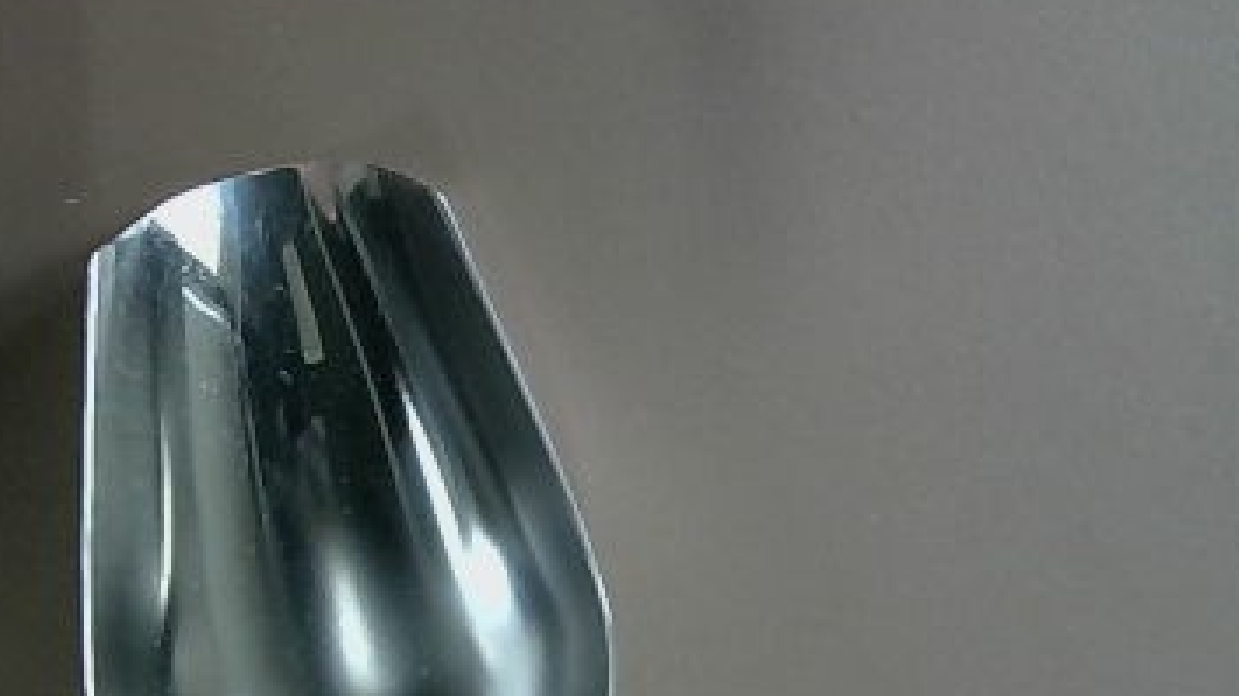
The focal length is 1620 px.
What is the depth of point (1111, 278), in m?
0.34
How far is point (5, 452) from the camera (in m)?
0.34
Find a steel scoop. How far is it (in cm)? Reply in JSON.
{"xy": [344, 599], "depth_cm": 31.6}
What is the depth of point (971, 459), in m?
0.34
